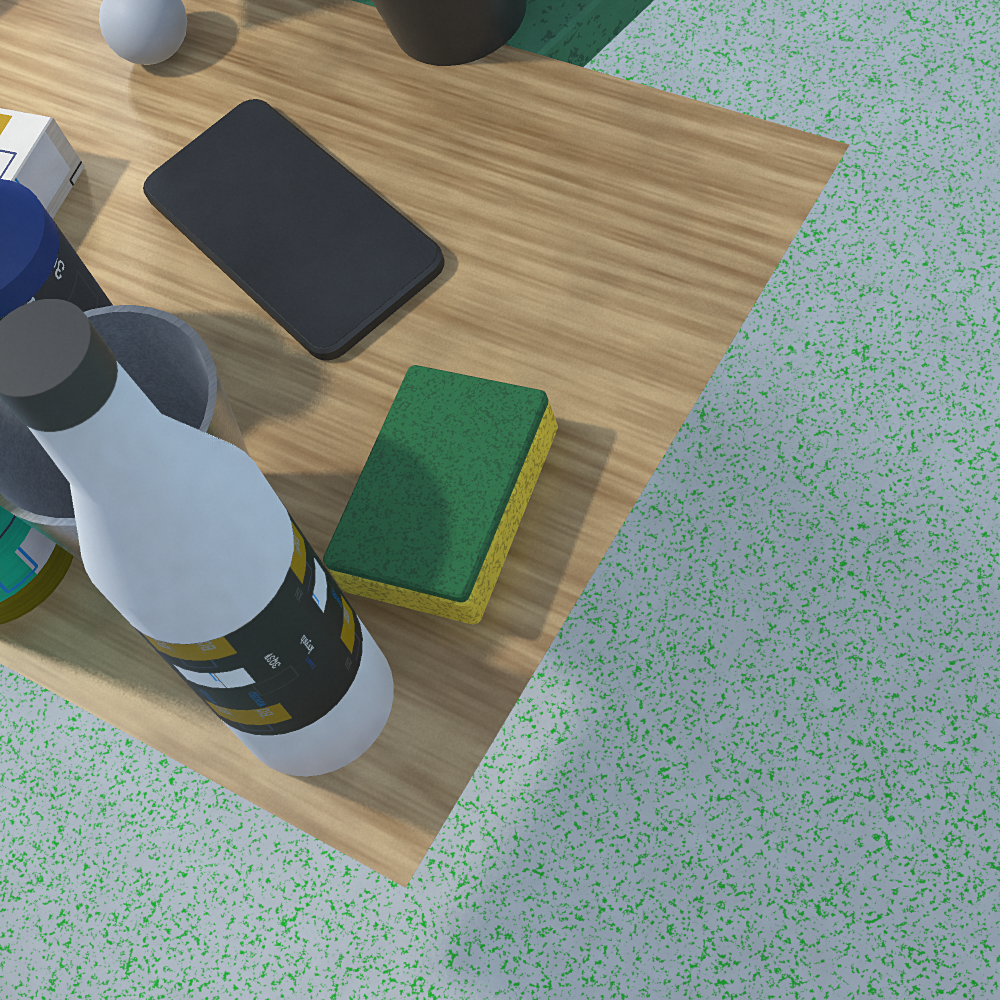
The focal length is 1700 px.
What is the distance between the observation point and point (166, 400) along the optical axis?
2.120 ft

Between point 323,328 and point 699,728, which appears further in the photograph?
point 699,728

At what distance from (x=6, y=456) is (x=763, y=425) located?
3.462 feet

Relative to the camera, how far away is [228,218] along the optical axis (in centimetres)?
74.3

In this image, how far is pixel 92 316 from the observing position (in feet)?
2.004

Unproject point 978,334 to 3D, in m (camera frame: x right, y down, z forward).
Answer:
(0.443, -0.153, 1.571)

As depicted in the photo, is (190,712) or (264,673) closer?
(264,673)

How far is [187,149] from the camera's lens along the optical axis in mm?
770

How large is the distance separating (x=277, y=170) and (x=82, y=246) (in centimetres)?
9.6

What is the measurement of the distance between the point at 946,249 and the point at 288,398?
3.537 feet

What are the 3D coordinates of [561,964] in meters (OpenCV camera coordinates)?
(0.050, 0.374, 1.367)

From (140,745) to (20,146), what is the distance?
88.9cm

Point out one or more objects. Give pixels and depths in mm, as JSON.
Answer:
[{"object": "bottle", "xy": [197, 552], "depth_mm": 485}]

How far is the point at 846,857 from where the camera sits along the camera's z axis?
4.461 feet

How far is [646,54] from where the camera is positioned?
72.14 inches

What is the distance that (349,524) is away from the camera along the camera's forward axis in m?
0.630

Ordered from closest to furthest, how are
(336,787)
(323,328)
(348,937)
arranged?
(336,787) → (323,328) → (348,937)

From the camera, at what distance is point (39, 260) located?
647 mm
